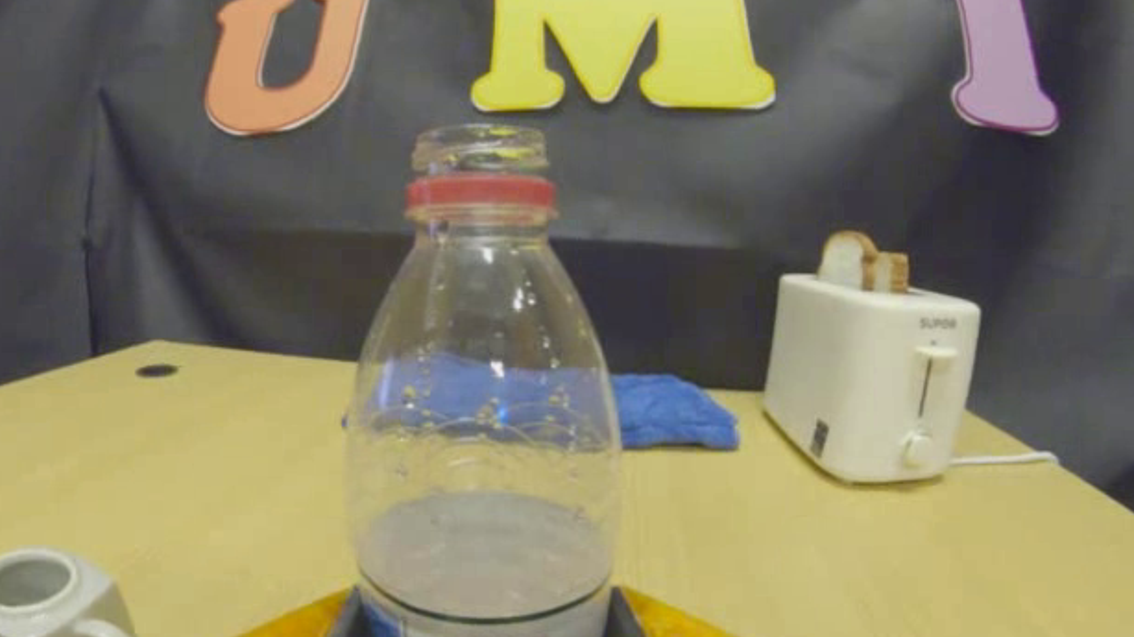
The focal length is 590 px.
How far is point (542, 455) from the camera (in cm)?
10.3
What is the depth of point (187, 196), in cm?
74.7
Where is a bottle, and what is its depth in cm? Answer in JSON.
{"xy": [484, 427], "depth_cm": 10.2}
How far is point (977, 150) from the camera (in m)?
0.41
